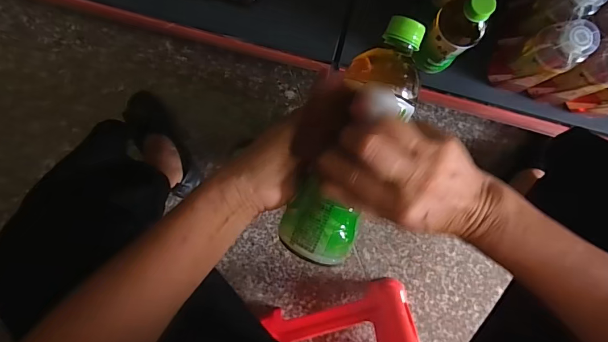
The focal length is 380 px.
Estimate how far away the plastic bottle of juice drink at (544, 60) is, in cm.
55.5
